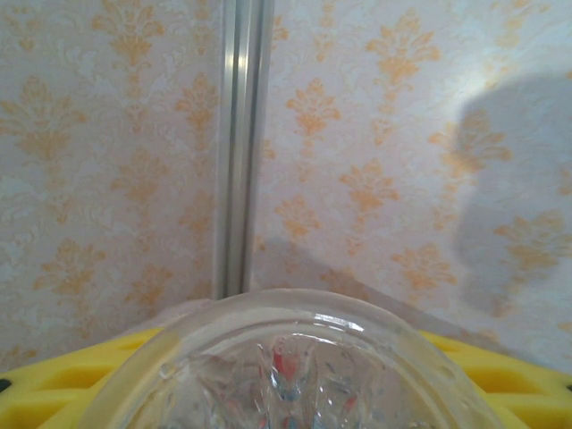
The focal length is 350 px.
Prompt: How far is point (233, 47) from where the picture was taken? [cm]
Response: Depth: 33.6 cm.

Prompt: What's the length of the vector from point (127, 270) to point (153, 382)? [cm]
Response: Around 28.8 cm.

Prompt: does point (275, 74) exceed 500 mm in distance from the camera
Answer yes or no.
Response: no

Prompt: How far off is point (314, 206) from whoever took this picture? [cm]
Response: Roughly 38.3 cm from the viewpoint.

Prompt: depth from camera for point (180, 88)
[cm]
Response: It's about 31.6 cm away.

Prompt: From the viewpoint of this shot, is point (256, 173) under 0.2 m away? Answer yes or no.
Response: no

